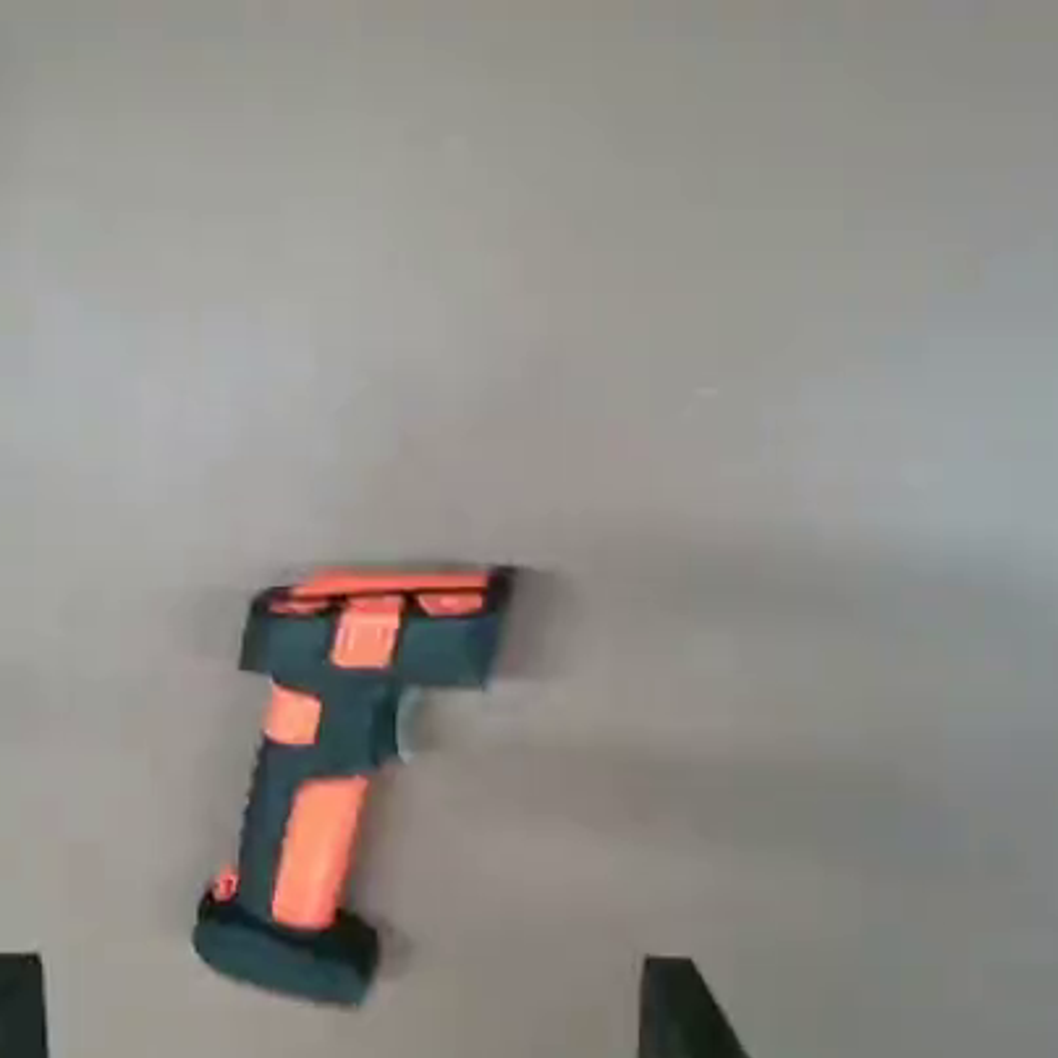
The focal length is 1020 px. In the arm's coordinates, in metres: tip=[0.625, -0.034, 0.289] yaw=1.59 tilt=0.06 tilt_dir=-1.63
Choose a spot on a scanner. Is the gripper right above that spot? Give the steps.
Scanner: at (326, 779)
Where the gripper would land: (434, 681)
Offset right in the image ≈ -0.043 m
Offset up in the image ≈ -0.035 m
Image right, in the arm's axes = (cos(yaw), sin(yaw)) = (cos(1.59), sin(1.59)) = (-0.019, 1.000)
Image up, in the arm's axes = (-sin(yaw), cos(yaw)) = (-1.000, -0.019)
Move = offset right × image right + offset up × image up = -0.043 × (-0.019, 1.000) + (-0.035) × (-1.000, -0.019) = (0.036, -0.042) m
Target = tip + move = (0.625, -0.034) + (0.036, -0.042) = (0.661, -0.076) m
Distance to move = √(0.036² + (-0.042)²) = 0.055 m
Lined up (within 0.02 m)? 0.055 ≥ 0.02, so no
